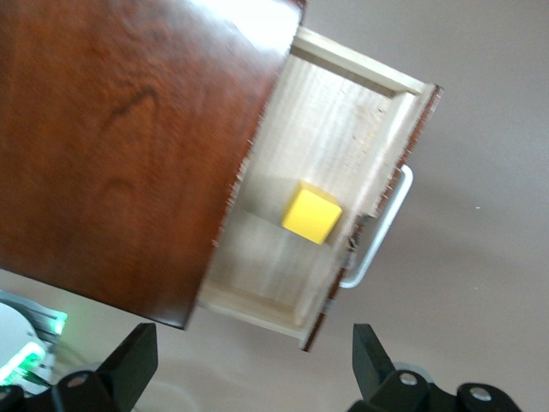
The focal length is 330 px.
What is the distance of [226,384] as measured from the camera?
0.645 metres

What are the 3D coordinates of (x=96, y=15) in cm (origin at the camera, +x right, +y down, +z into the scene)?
(-15.0, -16.1, 27.4)

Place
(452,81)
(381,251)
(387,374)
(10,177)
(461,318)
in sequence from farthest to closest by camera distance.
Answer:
(461,318) → (381,251) → (452,81) → (10,177) → (387,374)

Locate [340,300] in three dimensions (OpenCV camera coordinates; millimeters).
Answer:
(113, 161, 586)

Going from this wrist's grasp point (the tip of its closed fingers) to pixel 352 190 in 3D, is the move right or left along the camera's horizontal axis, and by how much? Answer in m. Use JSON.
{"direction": "right", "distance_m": 0.099}

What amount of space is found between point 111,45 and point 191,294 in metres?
0.245

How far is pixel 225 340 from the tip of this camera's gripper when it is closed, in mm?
492

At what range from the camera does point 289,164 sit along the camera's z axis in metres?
0.398

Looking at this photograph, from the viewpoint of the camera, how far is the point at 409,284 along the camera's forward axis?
0.574m

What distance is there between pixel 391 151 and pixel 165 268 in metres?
0.264

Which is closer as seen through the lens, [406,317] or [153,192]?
[153,192]

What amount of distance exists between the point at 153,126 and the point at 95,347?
0.523 m

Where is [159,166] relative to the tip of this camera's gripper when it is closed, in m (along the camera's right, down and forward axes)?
(-0.100, -0.103, 0.146)

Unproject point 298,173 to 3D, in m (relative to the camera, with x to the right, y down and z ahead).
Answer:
(0.026, -0.043, 0.402)

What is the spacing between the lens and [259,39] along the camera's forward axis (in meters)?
0.277

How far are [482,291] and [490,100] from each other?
1.050 feet

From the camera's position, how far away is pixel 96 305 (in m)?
0.600

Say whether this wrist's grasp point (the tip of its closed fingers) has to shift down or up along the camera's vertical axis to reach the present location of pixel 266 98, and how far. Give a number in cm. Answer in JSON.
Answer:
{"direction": "up", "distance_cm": 16.0}

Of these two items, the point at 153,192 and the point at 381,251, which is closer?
the point at 153,192

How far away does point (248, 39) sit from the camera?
27.6 centimetres

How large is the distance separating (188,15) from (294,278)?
0.319 metres

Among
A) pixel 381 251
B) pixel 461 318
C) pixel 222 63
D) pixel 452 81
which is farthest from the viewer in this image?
pixel 461 318

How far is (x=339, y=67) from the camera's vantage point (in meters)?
0.363

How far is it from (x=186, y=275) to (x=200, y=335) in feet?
1.044

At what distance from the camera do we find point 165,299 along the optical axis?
352 millimetres

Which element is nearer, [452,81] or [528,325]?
[452,81]

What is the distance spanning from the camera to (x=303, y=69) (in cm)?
36.5
